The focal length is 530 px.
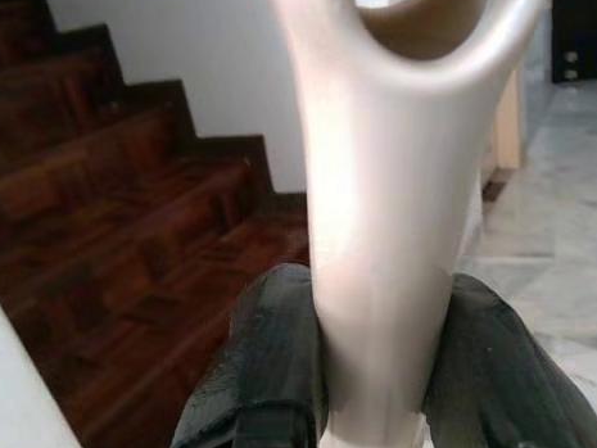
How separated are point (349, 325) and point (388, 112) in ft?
0.104

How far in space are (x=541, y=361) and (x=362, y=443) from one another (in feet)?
0.136

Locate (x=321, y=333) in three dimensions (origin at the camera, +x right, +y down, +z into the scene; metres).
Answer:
(0.004, 0.017, 0.079)

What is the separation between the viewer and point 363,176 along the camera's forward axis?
0.061 meters

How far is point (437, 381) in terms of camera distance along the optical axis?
81mm

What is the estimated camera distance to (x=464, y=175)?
0.206 ft

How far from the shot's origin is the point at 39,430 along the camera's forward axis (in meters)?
0.475

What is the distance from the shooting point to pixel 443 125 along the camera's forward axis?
5.8 centimetres

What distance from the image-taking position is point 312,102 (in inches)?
2.43

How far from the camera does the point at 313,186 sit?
6.8 centimetres

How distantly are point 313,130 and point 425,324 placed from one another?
0.106 feet

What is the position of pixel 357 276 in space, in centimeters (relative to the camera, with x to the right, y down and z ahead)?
(0.8, 0.7, 6.8)

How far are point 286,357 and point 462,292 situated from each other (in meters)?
0.031

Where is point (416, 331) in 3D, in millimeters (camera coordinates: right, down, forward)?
(17, 16, 74)

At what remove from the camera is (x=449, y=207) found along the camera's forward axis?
64 millimetres

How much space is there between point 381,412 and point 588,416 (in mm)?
34

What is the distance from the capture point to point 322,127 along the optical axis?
0.203ft

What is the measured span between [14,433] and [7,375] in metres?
0.053
